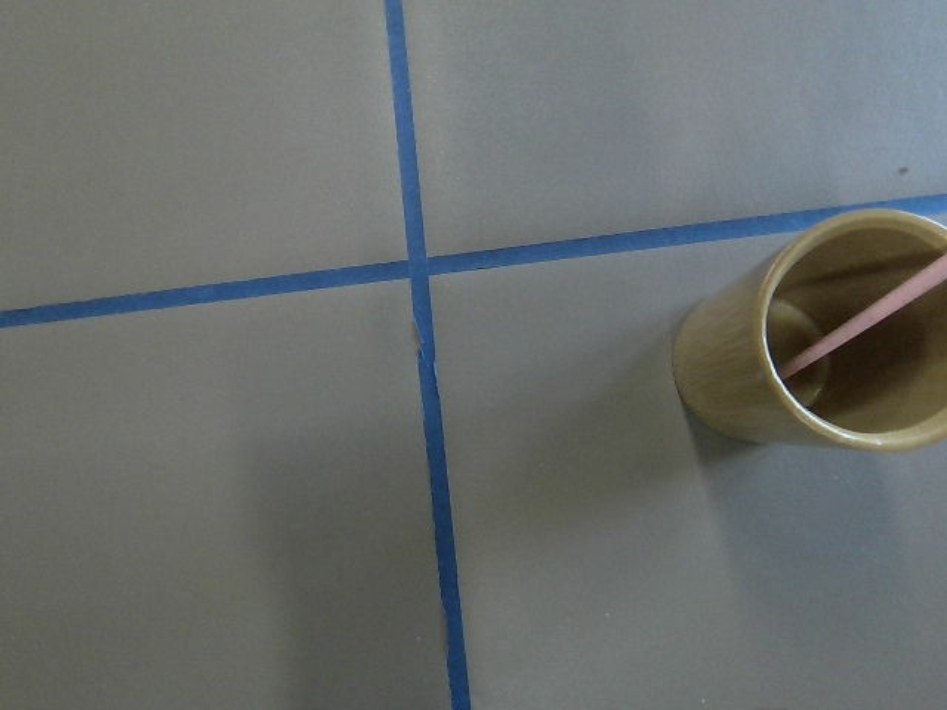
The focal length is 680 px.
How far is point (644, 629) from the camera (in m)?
0.352
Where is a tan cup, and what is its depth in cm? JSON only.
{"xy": [873, 395], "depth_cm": 29.5}
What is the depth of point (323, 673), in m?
0.361
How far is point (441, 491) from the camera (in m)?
0.365
